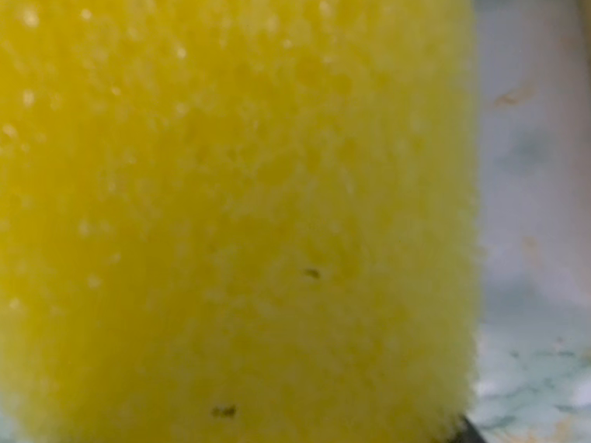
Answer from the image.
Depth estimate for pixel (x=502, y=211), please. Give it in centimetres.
10.7 centimetres.
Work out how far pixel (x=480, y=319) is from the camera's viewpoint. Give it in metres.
0.120 metres.
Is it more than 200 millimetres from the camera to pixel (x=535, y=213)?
No.
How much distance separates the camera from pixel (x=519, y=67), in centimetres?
9.2 centimetres.
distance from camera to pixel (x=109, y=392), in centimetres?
7.8 centimetres.
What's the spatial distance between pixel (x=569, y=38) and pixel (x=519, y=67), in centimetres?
0.9 centimetres.
